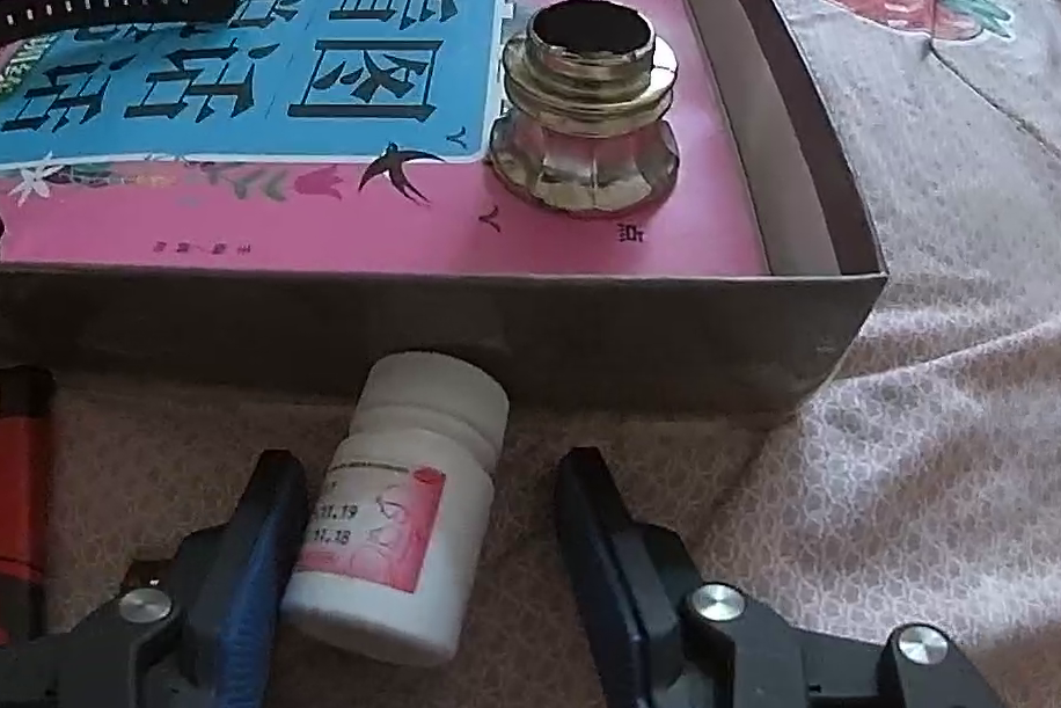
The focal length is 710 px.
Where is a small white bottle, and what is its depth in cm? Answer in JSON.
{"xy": [386, 564], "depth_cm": 9.1}
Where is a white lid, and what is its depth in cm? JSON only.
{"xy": [412, 381], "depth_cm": 11.0}
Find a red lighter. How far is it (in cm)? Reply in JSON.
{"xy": [7, 444], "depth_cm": 12.4}
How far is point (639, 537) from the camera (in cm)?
9.1
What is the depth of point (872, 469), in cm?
11.0
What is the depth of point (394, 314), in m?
0.108
